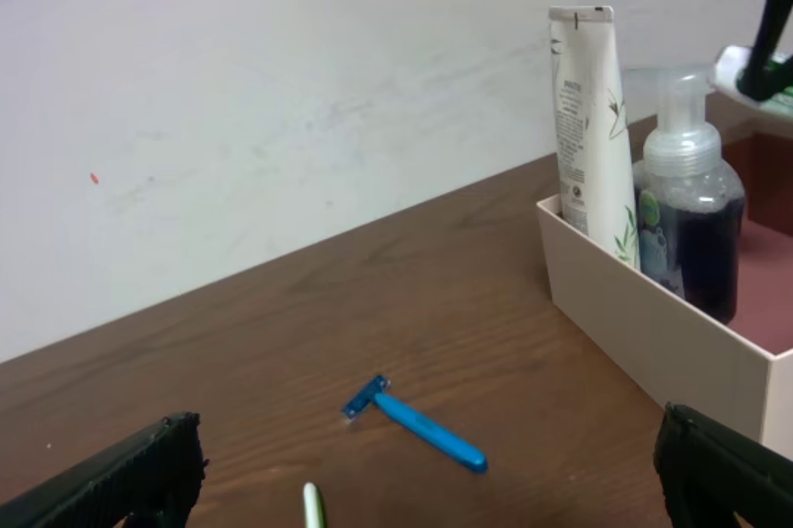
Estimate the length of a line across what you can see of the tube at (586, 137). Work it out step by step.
True size ≈ 4.7 cm
Opposite edges: (556, 140), (628, 135)
Size in pixels = √((628 − 556)² + (140 − 135)²) = 72 px
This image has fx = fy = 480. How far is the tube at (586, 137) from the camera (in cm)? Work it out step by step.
Distance = focal length × true size / size in pixels = 480 × 4.7 / 72 = 31.3 cm
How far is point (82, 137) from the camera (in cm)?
50.6
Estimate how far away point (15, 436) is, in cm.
44.2
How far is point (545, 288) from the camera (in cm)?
40.9
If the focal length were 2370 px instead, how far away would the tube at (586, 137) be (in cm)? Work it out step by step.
Distance = focal length × true size / size in pixels = 2370 × 4.7 / 72 = 154.7 cm
